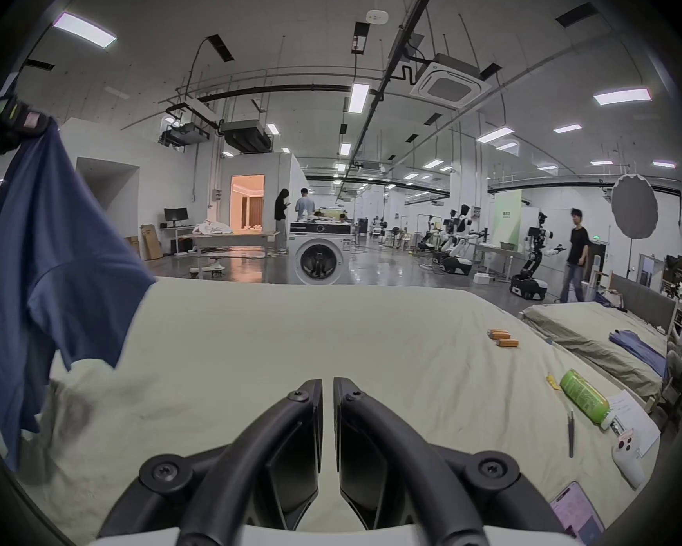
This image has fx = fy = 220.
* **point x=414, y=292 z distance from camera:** 96 centimeters
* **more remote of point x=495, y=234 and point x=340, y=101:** point x=340, y=101
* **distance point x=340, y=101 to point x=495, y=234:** 645 centimeters
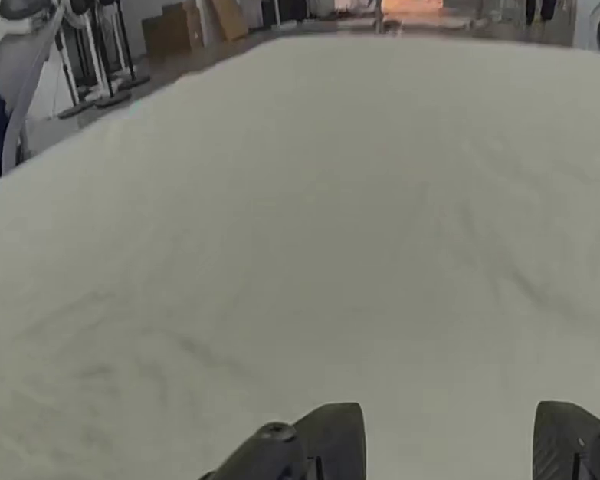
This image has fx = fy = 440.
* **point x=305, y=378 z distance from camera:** 23 centimeters
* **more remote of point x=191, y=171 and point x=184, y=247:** point x=191, y=171
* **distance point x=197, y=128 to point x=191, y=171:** 15 centimeters
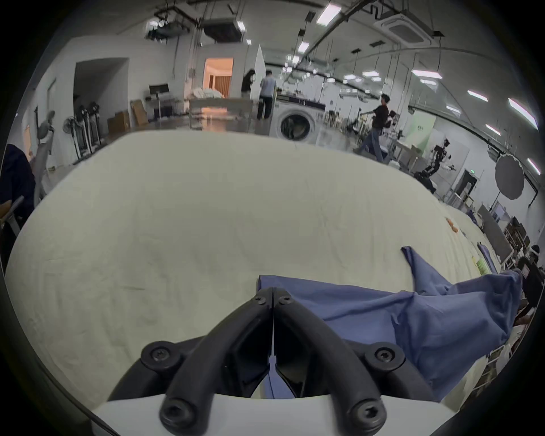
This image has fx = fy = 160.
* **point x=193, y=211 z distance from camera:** 26 centimeters
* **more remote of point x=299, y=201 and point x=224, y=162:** point x=224, y=162
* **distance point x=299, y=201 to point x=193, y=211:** 21 centimeters
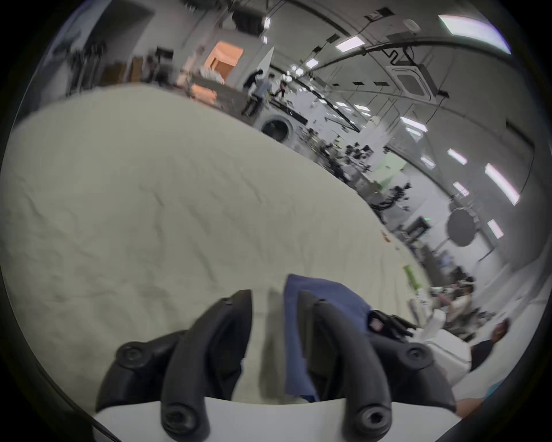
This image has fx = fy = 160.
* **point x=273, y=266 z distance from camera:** 23 centimeters
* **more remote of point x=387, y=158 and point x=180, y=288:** point x=387, y=158
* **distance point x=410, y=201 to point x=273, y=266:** 540 centimeters
